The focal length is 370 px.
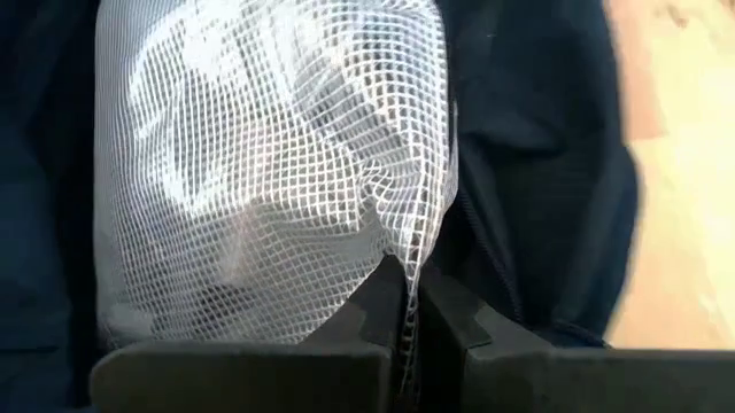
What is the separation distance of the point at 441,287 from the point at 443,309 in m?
0.011

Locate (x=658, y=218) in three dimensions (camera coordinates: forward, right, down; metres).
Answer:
(0.158, 0.124, 0.004)

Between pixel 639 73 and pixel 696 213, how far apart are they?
0.239 feet

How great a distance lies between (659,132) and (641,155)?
0.55 inches

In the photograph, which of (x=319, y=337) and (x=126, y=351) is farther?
(x=319, y=337)

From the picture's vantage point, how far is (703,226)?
0.502ft

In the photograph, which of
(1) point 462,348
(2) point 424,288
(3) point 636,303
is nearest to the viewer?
(1) point 462,348

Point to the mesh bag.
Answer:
(408, 262)

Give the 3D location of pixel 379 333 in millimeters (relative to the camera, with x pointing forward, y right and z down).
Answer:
(61, 1, 21)

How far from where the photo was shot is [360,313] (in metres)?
0.068

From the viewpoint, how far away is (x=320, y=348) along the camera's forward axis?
36mm

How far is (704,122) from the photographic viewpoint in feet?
0.541

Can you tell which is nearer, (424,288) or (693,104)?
(424,288)

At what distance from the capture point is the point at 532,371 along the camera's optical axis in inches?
1.48

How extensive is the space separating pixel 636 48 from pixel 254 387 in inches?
9.01

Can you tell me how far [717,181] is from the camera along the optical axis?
0.514 feet

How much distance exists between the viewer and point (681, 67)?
175 mm

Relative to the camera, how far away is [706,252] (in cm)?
15.0
